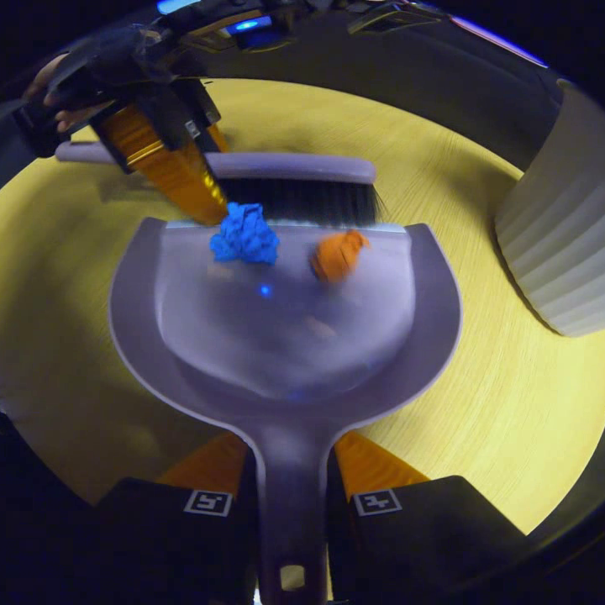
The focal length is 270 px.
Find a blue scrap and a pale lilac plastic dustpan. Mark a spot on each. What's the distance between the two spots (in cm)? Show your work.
Blue scrap: at (244, 242), depth ≈ 17.1 cm
Pale lilac plastic dustpan: at (286, 355), depth ≈ 16.8 cm
Gap across the image ≈ 8.8 cm
Depth gap = 17.1 - 16.8 = 0.3 cm
Straight-line distance = √(gap across the image² + depth gap²) = √(8.8² + 0.3²) = 8.8 cm
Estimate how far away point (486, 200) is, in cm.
23.6
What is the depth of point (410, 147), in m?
0.270
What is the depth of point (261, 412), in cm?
14.3
